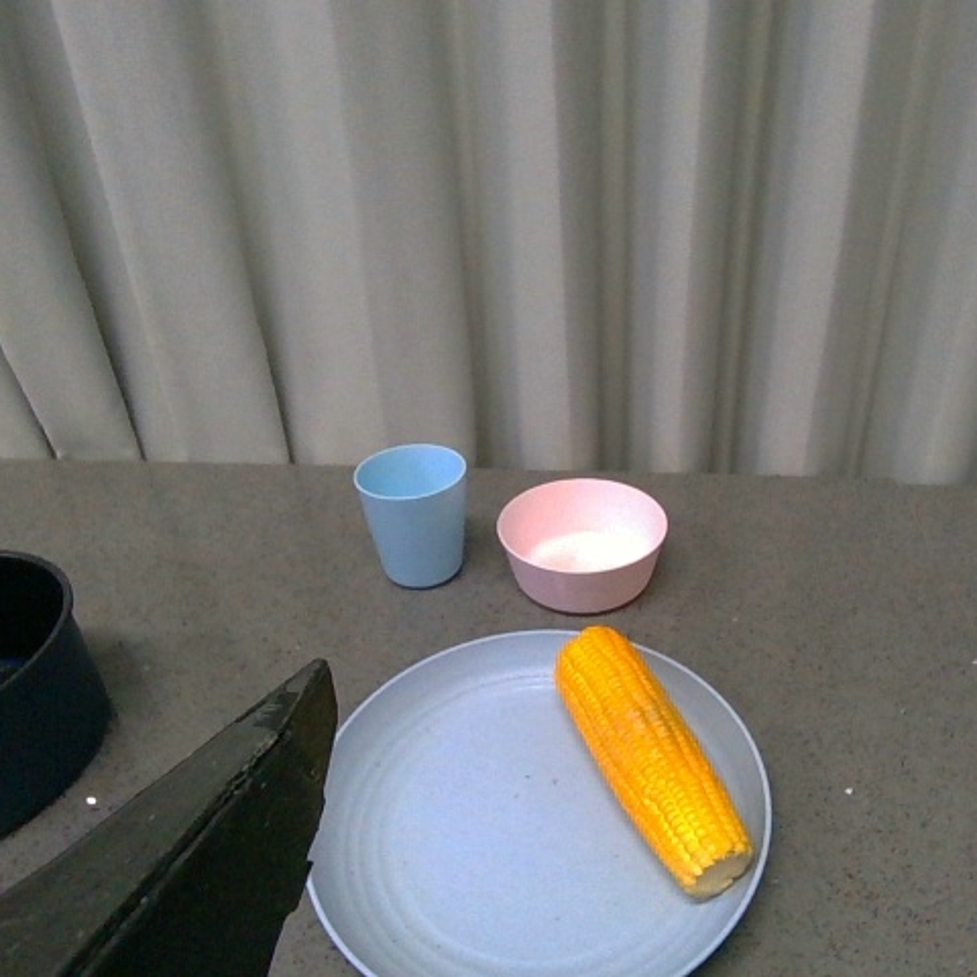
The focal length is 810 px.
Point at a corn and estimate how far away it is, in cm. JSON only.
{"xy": [658, 772], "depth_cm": 37.9}
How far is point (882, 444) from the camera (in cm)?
73.7
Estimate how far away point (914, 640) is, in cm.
52.7
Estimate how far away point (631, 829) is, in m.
0.400
